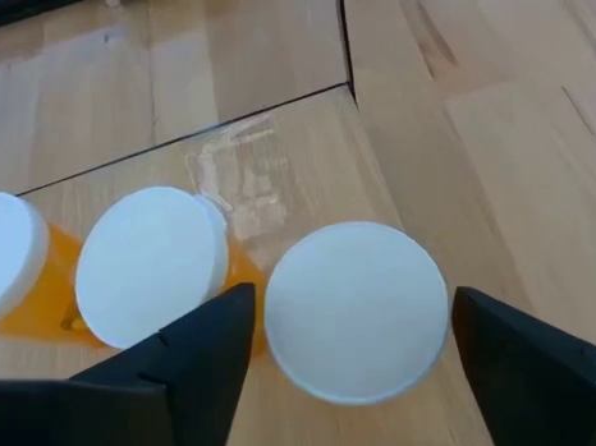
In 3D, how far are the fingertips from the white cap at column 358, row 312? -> About 0.2 cm
